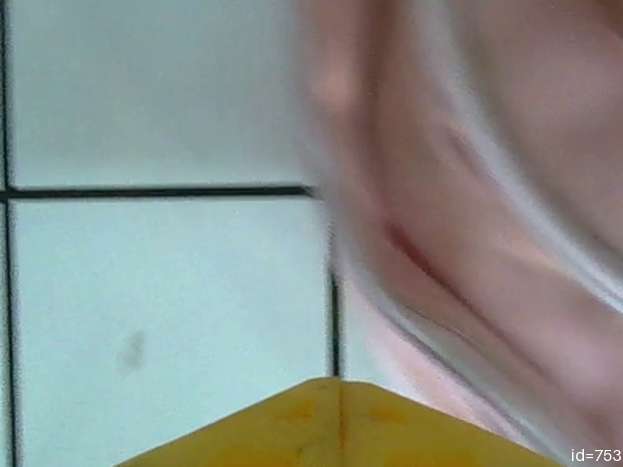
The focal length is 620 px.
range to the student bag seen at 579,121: 16.9 cm
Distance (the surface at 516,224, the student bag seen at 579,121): 3.3 cm
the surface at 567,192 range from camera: 17.1 cm
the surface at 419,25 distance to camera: 16.8 cm
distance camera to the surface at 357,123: 17.4 cm
